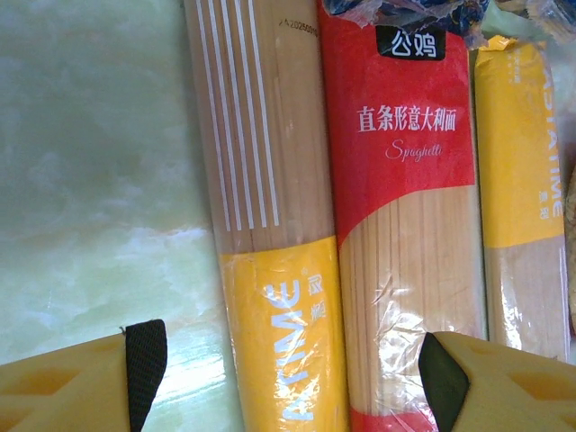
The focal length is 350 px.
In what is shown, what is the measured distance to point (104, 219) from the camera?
15.4 centimetres

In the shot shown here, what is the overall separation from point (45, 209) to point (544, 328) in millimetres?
346

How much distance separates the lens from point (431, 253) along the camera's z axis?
18.3 centimetres

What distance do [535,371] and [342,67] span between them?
0.144 meters

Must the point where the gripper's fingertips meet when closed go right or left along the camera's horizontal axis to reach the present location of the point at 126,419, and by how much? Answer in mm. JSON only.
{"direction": "left", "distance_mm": 37}

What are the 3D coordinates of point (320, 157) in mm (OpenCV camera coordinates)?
(16, -29, 175)

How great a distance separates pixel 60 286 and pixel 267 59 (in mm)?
132

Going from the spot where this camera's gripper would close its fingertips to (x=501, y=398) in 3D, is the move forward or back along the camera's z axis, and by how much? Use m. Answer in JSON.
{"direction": "back", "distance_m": 0.033}

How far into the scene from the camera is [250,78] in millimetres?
156

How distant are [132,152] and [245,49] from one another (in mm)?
68

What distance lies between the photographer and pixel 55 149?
14.4cm

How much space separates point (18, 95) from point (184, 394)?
0.492ft

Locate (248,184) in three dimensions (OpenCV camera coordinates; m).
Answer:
(-0.017, -0.014, 0.158)

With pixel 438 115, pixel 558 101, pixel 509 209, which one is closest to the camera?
pixel 438 115

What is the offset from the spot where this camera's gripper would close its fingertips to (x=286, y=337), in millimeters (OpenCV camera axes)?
(-2, 27, 68)

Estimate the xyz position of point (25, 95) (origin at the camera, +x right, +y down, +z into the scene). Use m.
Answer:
(-0.104, -0.048, 0.139)

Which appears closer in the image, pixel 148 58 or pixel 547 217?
pixel 148 58

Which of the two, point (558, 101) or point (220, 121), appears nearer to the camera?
point (220, 121)

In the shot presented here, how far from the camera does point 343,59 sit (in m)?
0.168

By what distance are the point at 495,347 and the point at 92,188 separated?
155mm

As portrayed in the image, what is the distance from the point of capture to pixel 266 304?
0.527 ft

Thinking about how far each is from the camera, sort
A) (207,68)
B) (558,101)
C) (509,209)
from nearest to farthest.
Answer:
(207,68), (509,209), (558,101)

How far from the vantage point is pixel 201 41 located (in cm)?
15.5

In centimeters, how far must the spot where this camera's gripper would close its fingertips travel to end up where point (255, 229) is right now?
7.0

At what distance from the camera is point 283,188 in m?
0.163

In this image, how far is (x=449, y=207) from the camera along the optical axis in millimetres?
189

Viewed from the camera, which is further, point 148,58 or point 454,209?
point 454,209
